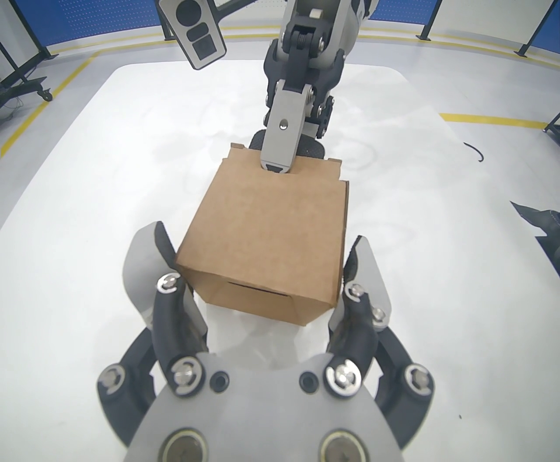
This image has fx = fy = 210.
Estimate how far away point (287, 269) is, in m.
0.096
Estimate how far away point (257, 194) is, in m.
0.121
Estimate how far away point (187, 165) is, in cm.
25.3
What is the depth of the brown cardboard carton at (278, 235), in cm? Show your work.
Real span ≈ 7.8 cm
Endpoints: (191, 222), (343, 246)
Apparent span = √((343 - 191)² + (246 - 222)²) = 154 px
Distance = focal length · real span / apparent span = 210 · 7.8 / 154 = 10.6 cm
